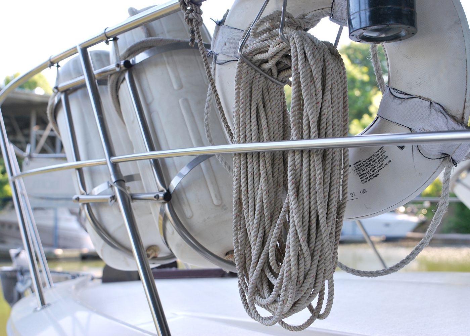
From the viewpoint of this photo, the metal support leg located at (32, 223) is 2.29 meters away.
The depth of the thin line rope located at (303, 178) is 1.50 meters.
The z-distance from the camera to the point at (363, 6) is 1.47 meters.
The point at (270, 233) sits 1.55 meters from the camera.
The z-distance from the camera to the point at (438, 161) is 1.57 meters.
